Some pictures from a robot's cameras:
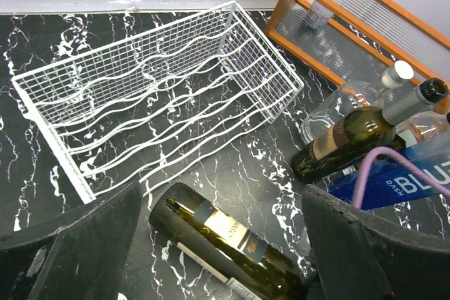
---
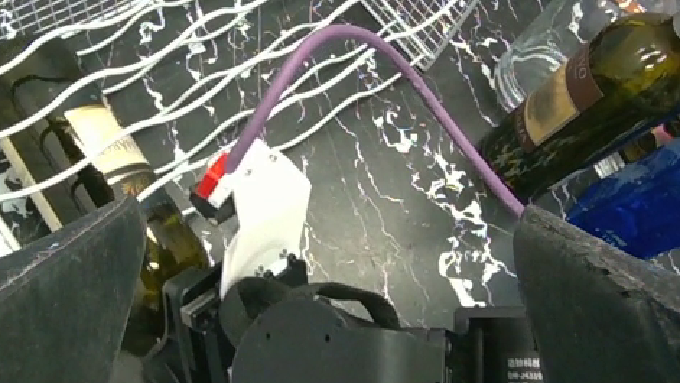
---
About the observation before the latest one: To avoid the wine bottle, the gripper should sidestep left.
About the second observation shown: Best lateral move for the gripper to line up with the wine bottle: left.
